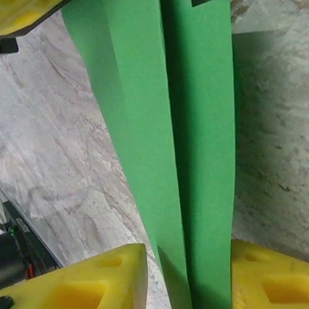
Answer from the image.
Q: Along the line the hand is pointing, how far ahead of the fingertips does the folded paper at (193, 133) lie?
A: 0.4 in
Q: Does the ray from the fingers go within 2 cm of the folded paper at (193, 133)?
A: No
